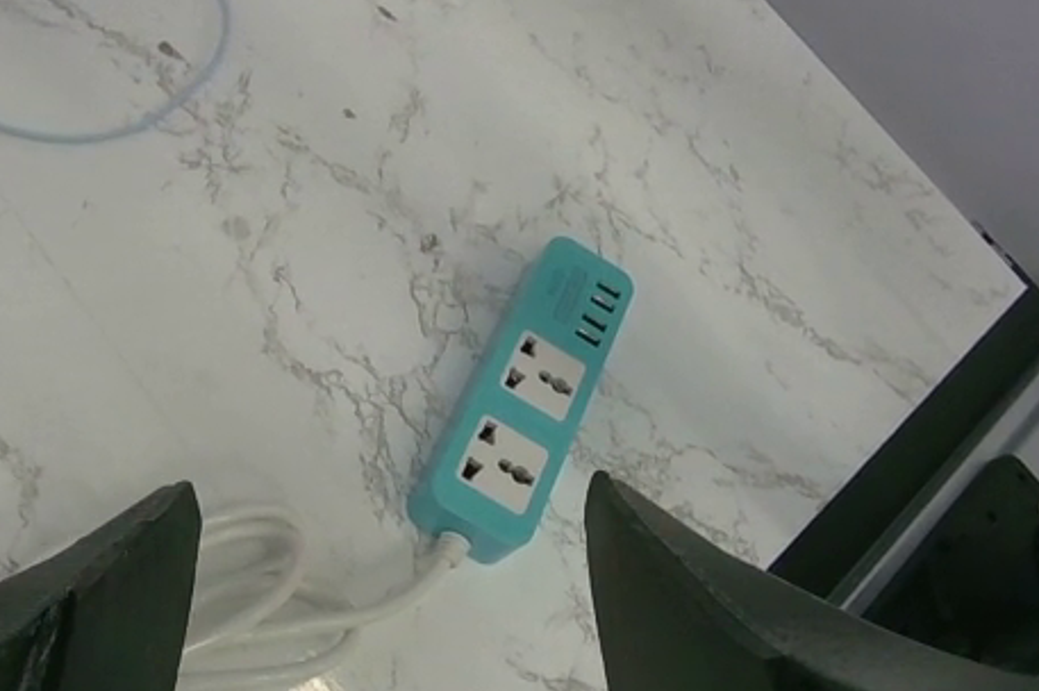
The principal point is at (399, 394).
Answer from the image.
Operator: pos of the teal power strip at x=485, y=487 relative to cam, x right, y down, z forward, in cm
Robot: (3.5, 3.8, 36.9)
